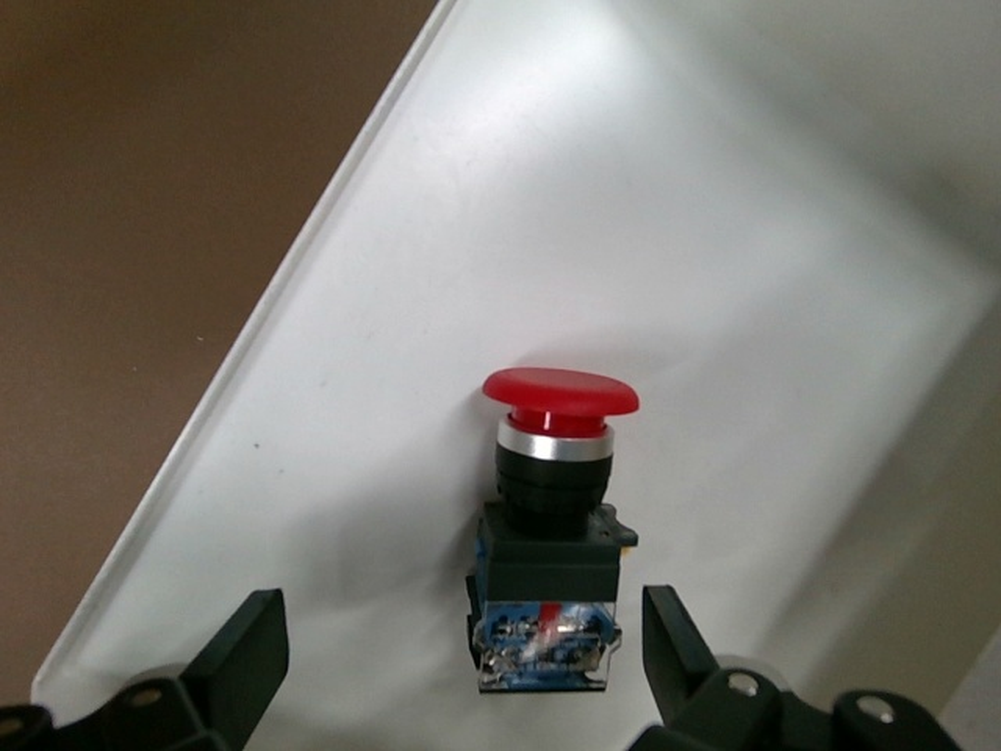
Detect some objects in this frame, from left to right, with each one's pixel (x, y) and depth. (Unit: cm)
1. red push button switch: [552, 402]; 14.4 cm
2. white plastic tray: [595, 185]; 16.5 cm

